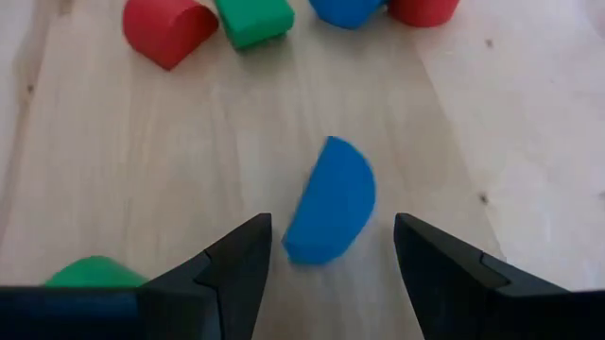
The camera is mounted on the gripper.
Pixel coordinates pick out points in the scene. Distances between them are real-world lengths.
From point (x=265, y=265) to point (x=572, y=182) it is 5.0 in.
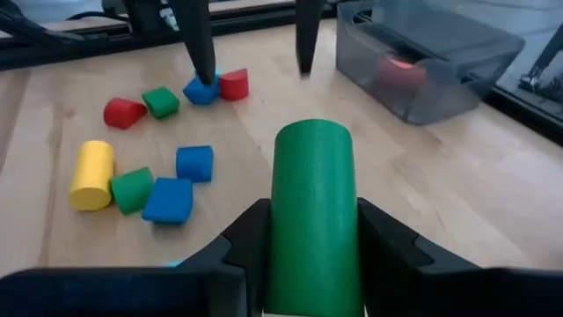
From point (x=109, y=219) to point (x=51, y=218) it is 1.9 in.
